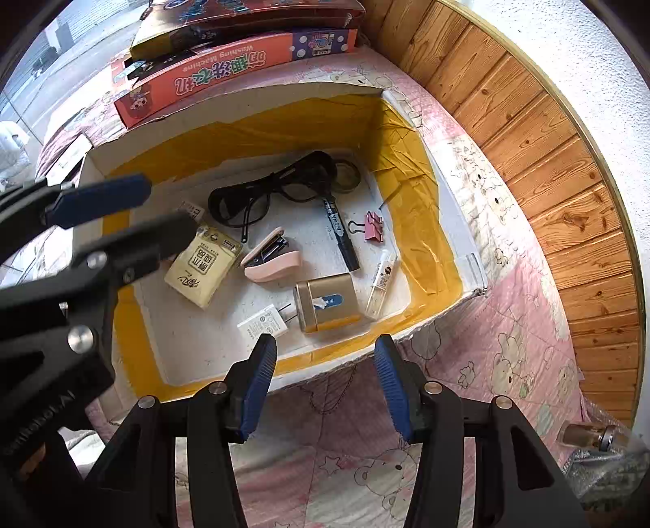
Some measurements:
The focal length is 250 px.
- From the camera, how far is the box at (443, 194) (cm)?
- The camera is 19.5 cm from the box at (443, 194).
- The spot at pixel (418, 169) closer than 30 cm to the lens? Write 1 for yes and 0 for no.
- 1
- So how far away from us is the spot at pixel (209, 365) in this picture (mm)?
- About 230 mm from the camera.
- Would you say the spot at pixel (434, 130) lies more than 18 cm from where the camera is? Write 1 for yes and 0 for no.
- 1
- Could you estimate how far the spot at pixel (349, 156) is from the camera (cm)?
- 30.0 cm from the camera.
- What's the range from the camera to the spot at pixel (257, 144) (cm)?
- Its depth is about 24.1 cm.
